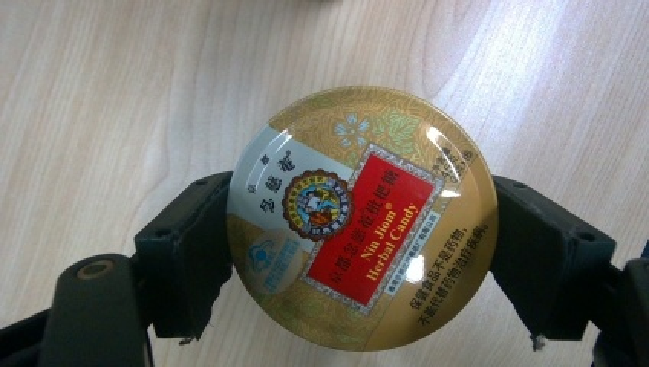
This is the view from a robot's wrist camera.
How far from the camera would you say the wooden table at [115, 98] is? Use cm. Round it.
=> 18 cm from the camera.
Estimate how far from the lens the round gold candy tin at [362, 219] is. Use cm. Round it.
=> It's 8 cm away.
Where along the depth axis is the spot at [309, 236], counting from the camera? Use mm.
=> That's 84 mm.
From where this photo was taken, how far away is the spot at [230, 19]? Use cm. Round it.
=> Around 17 cm.
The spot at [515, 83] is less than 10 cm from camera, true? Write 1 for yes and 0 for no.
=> 0
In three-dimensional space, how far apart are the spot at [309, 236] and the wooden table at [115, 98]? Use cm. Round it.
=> ~16 cm
